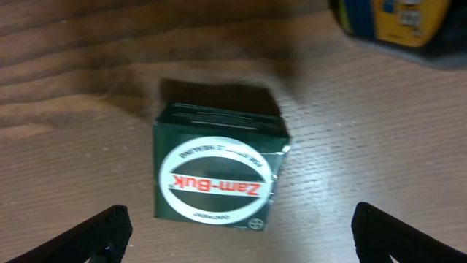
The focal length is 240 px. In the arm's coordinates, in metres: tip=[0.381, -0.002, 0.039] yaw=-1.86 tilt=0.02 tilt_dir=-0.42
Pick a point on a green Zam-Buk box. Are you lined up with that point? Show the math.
Green Zam-Buk box: at (221, 147)
Spot straight below the gripper: (233, 182)
Error right in the image ≈ -0.006 m
Error up in the image ≈ 0.020 m
Image right, in the arm's axes = (cos(yaw), sin(yaw)) = (cos(-1.86), sin(-1.86)) = (-0.285, -0.958)
Image up, in the arm's axes = (-sin(yaw), cos(yaw)) = (0.958, -0.285)
Move = error right × image right + error up × image up = -0.006 × (-0.285, -0.958) + 0.020 × (0.958, -0.285) = (0.021, 0.000) m
Target = tip + move = (0.381, -0.002) + (0.021, 0.000) = (0.402, -0.002) m
Length of the move = √(0.021² + 0.000²) = 0.021 m
Lined up (within 0.02 m)? 0.021 ≥ 0.02, so no
